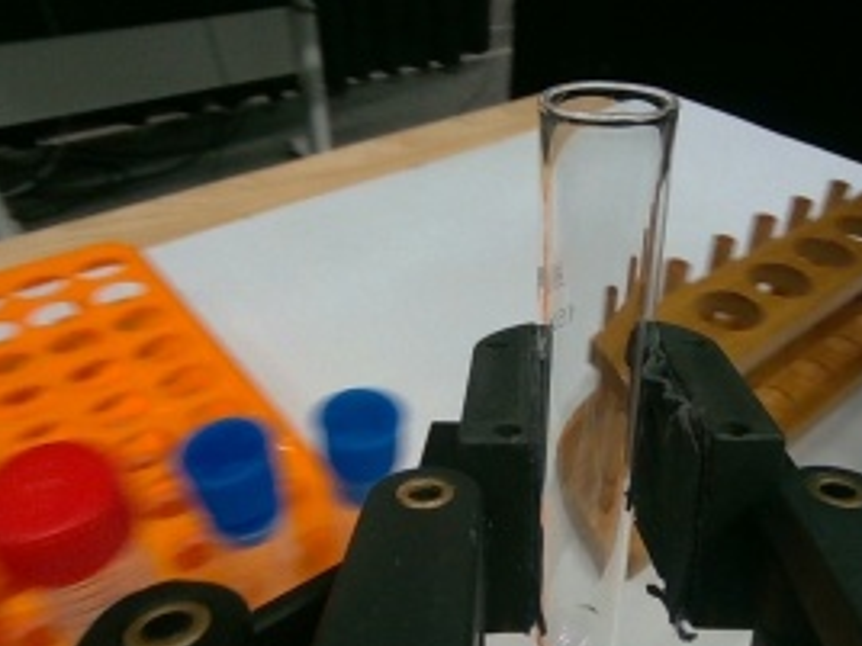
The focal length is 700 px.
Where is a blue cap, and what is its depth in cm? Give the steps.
Location: (226, 454)
Edge pixels: (219, 419), (243, 545)
Size in pixels = √((243 − 219)² + (545 − 419)²) = 128 px
Physical size ≈ 2.2 cm
Distance = focal length × physical size ÷ size in pixels = 700 × 2.2 ÷ 128 = 12.0 cm
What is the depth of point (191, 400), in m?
0.23
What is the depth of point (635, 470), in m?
0.09
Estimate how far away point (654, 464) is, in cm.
8.7
